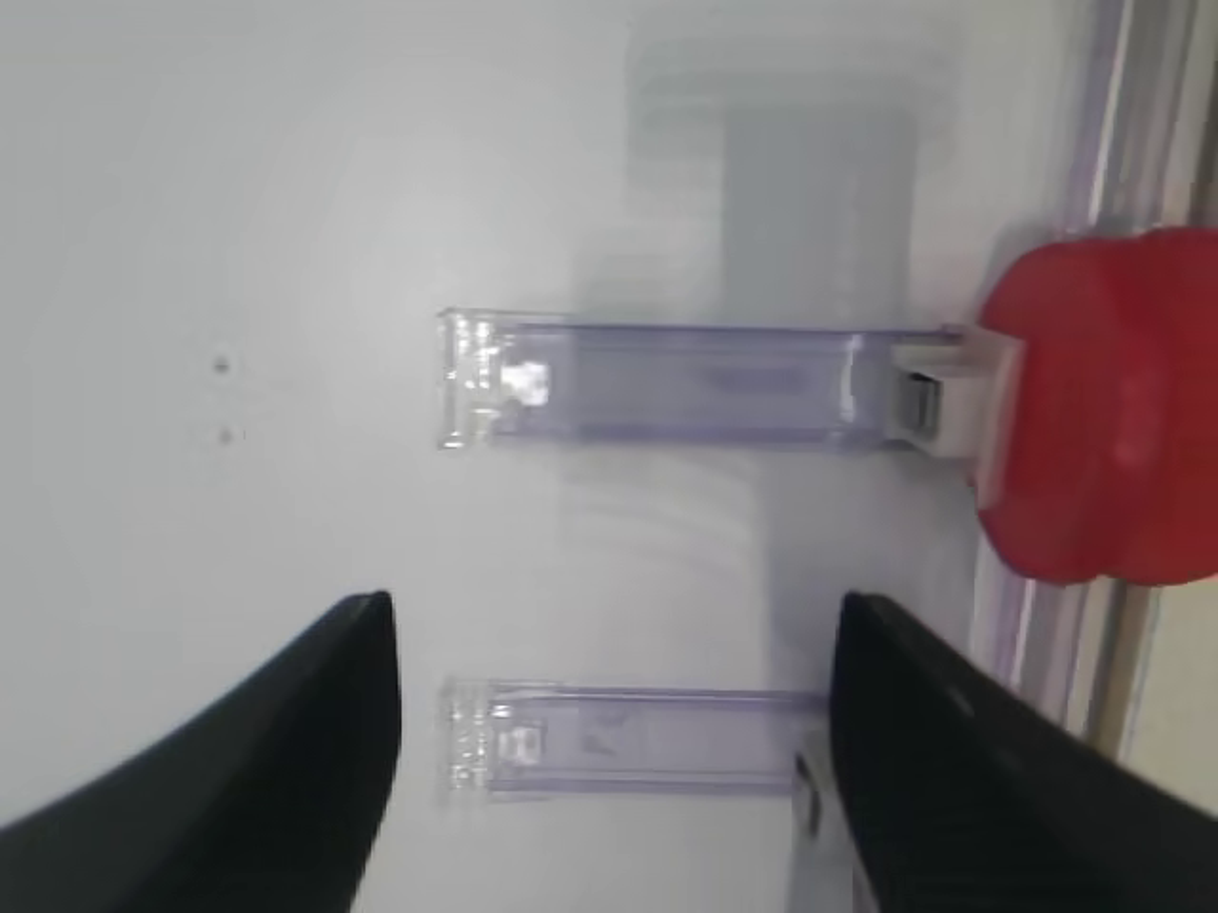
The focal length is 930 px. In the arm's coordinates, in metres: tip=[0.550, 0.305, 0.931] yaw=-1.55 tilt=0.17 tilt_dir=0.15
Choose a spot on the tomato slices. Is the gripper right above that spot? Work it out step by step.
Tomato slices: pixel (1114, 407)
Spot straight below the gripper: (621, 405)
Offset right in the image ≈ 0.097 m
Offset up in the image ≈ 0.015 m
Image right, in the arm's axes = (cos(yaw), sin(yaw)) = (cos(-1.55), sin(-1.55)) = (0.021, -1.000)
Image up, in the arm's axes = (-sin(yaw), cos(yaw)) = (1.000, 0.021)
Move = offset right × image right + offset up × image up = 0.097 × (0.021, -1.000) + 0.015 × (1.000, 0.021) = (0.017, -0.097) m
Goal = tip + move = (0.550, 0.305) + (0.017, -0.097) = (0.567, 0.208) m
Distance to move = √(0.017² + (-0.097)²) = 0.098 m
Lined up (within 0.02 m)? 0.098 ≥ 0.02, so no
